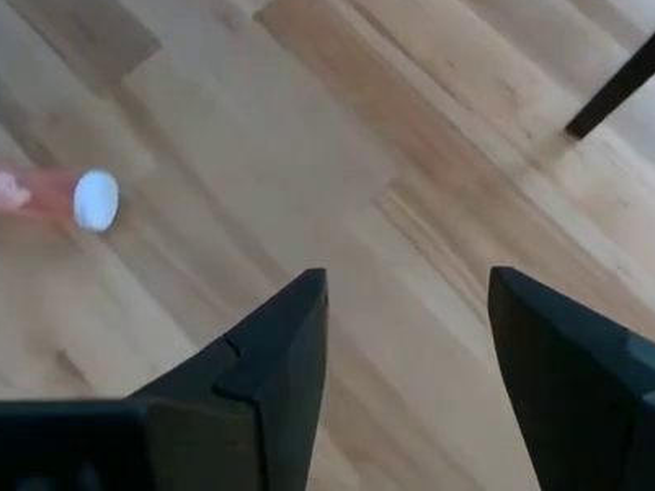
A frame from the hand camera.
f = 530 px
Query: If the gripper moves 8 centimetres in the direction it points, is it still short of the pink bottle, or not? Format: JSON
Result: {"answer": true}
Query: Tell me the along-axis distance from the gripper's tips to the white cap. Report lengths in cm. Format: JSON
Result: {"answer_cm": 13.0}
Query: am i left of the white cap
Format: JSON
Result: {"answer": false}
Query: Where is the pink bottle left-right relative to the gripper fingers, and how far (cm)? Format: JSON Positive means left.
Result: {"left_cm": 17.1}
